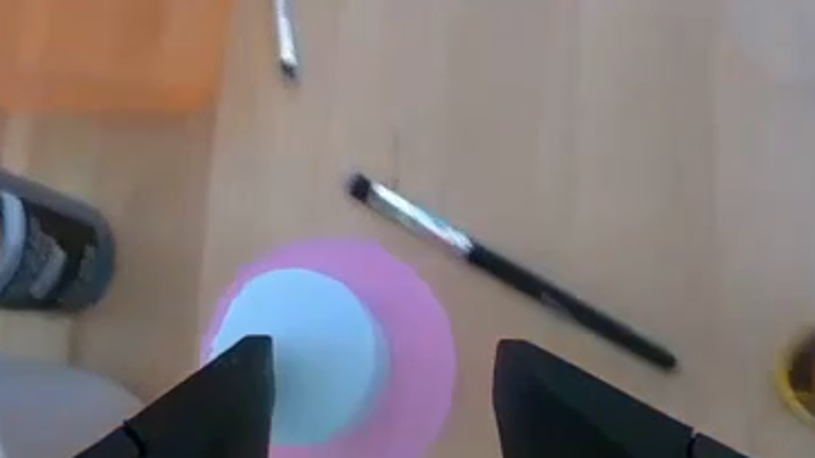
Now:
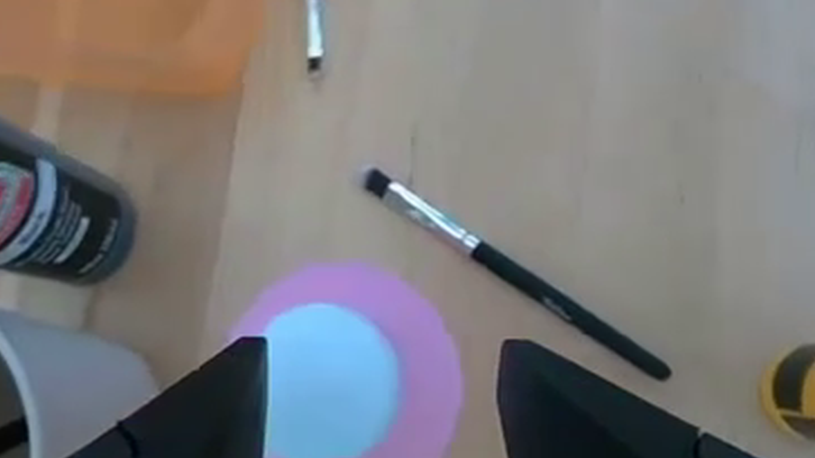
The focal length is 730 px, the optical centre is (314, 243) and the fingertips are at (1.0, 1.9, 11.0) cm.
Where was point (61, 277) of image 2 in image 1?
[41, 310]
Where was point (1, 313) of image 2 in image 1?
out of view
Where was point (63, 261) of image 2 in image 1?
[42, 294]
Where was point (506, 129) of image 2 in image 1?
[491, 121]
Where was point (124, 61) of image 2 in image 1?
[88, 82]
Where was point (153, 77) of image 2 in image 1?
[123, 96]
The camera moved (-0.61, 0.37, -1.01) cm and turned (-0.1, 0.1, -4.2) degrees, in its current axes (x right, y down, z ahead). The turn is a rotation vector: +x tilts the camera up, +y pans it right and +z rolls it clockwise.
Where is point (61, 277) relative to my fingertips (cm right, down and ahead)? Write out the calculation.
In image 1: (41, 310)
Lens distortion: small
Corrected for the turn = (41, 310) rotated by (0.1, -0.1, 4.2) degrees = (35, 289)
Disparity in x = 35 - 61 = -26 px
Pixels from centre = 35 - 314 = -279 px
Depth = (focal length * move right - pixels from centre * move ahead) / disparity = (730 * (-0.61) - (-279) * (-1.01)) / (-26) = (-445.3 - 281.79) / (-26) = -727.09 / (-26) = 28.0 cm
Right of the camera = (x - centre x) * depth / focal length = (61 - 314) * 28.0 / 730 = -9.7 cm
Down from the camera = (y - centre y) * depth / focal length = (277 - 243) * 28.0 / 730 = 1.3 cm
Offset = (right, down, depth) - fingertips = (-9.7, 1.3, 28.0) - (1.0, 1.9, 11.0) = (-10.7, -0.6, 17.0) cm
Is that point where the fingertips would close? no
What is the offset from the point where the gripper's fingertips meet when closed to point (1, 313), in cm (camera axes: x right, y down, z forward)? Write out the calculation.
In image 1: out of view, so can't triangulate
Estimated depth ~ 19.5 cm
Right of the camera = (x - centre x) * depth / focal length = (1 - 314) * 19.5 / 730 = -8.4 cm
Down from the camera = (y - centre y) * depth / focal length = (313 - 243) * 19.5 / 730 = 1.9 cm
Offset = (right, down, depth) - fingertips = (-8.4, 1.9, 19.5) - (1.0, 1.9, 11.0) = (-9.4, 0.0, 8.5) cm
Is that point where the fingertips would close? no
